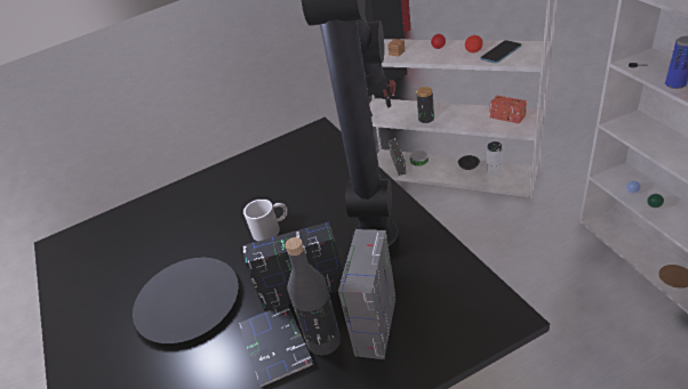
[INFO] sensor-to-mug located at (265, 223) distance (m): 1.4
[INFO] nearer item, the box located at (368, 293) vs the book located at (274, 345): box
[INFO] the bottle located at (311, 302) depth estimate (m): 1.0
[INFO] the surface at (167, 316) z distance from camera (m): 1.3
[INFO] the surface at (208, 268) observed depth (m): 1.4
[INFO] the surface at (285, 254) vs the surface at (436, 140) farther: surface at (436, 140)
